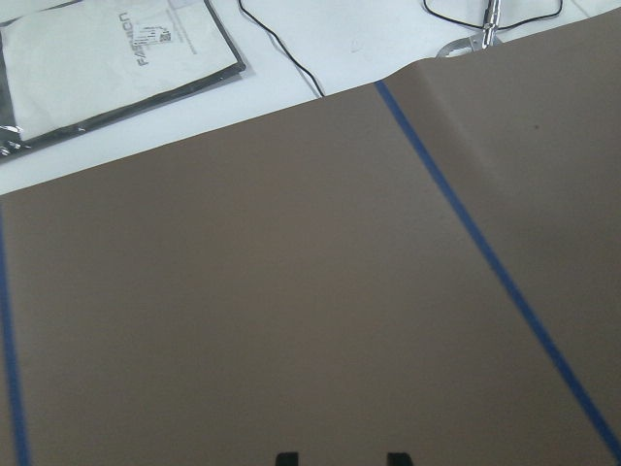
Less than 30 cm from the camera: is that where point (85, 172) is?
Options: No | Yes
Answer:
No
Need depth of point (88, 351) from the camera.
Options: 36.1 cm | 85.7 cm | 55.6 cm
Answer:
36.1 cm
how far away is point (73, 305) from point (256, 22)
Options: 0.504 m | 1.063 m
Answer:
0.504 m
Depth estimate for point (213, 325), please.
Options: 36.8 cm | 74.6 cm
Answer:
36.8 cm
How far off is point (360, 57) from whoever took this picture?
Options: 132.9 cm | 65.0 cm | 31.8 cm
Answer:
65.0 cm
